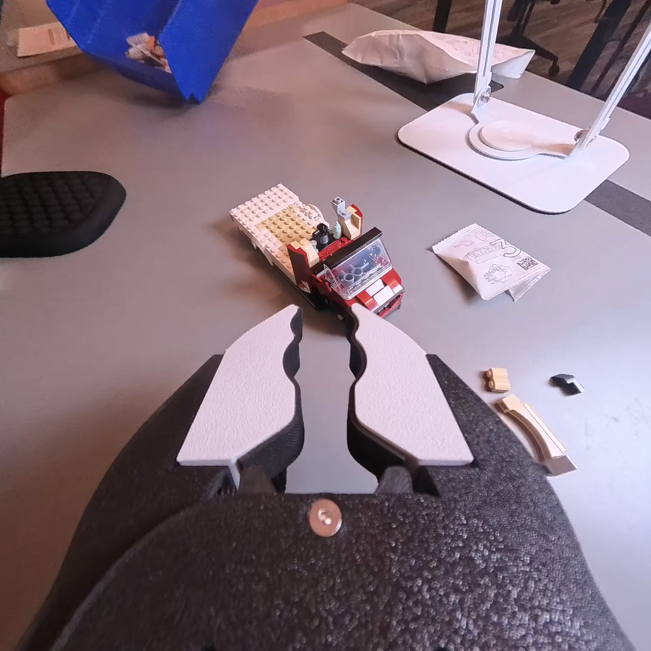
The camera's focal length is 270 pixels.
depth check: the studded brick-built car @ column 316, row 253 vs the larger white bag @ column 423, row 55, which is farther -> the larger white bag
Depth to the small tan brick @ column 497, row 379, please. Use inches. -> 7.6 inches
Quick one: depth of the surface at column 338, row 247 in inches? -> 8.5 inches
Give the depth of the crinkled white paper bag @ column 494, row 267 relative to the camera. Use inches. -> 9.0 inches
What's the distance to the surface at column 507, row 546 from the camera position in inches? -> 1.8 inches
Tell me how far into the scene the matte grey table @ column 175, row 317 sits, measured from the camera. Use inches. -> 9.6 inches
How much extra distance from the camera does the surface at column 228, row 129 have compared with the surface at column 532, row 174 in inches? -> 3.8 inches
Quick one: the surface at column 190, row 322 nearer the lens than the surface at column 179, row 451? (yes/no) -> no
